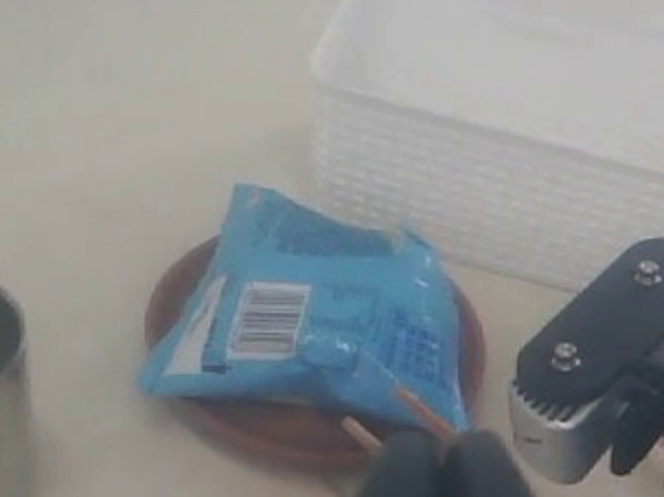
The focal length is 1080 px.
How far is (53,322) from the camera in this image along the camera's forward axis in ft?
1.651

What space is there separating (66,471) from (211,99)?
284 mm

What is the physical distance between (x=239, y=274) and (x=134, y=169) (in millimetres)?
162

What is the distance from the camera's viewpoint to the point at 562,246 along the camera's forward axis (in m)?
0.533

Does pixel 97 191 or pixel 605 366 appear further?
pixel 97 191

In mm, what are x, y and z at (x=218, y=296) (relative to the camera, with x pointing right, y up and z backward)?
(-47, -20, -455)

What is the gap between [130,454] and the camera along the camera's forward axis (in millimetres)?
448

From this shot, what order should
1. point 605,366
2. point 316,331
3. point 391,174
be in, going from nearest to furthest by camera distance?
point 605,366 → point 316,331 → point 391,174

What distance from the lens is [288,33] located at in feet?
2.403

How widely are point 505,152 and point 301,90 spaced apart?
208 mm

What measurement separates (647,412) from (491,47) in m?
0.381

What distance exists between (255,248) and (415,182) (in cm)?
9.7

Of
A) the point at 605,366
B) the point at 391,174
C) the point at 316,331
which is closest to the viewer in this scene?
the point at 605,366

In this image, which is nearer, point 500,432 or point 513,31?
point 500,432

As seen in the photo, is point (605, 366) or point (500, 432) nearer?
point (605, 366)

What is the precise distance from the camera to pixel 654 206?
501mm

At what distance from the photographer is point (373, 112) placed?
0.509 metres

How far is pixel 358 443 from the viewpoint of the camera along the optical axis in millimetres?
441

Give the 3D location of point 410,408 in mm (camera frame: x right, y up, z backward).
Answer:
(31, -62, -417)

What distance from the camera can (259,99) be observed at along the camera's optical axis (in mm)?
664

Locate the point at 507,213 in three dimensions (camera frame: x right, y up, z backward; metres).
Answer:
(0.087, 0.017, -0.527)

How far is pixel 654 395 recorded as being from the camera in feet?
0.912

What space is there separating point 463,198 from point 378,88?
127mm
